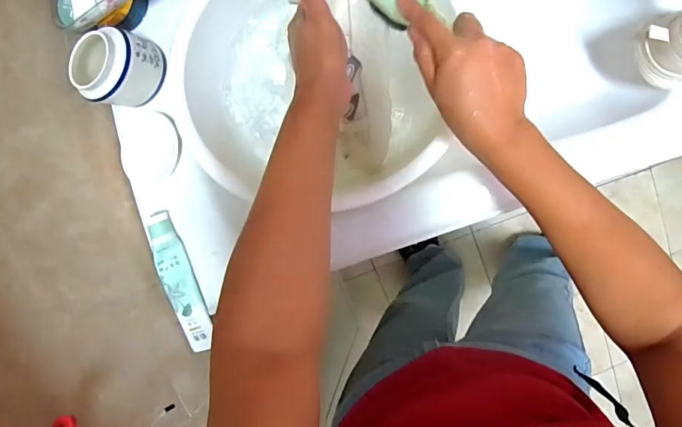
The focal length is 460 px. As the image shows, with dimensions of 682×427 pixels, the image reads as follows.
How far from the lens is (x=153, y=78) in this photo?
528 millimetres

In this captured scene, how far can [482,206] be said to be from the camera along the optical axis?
1.645 feet

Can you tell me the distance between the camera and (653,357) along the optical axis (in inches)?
10.93

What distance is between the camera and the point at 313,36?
0.392m

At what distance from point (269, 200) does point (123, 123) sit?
319mm

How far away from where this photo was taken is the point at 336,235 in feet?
1.806

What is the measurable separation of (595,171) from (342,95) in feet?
1.148

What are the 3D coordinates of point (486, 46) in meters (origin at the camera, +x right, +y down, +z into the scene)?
(0.110, -0.134, 0.338)

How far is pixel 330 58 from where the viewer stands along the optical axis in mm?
395

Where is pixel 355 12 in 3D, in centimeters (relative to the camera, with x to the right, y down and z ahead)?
(0.5, -18.9, 41.1)

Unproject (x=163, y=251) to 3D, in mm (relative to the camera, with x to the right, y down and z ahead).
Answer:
(-228, 43, 554)

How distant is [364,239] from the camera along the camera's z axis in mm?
538

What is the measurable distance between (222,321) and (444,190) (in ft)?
0.976

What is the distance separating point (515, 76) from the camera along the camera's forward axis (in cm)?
34.8

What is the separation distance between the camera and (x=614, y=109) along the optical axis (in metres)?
0.560
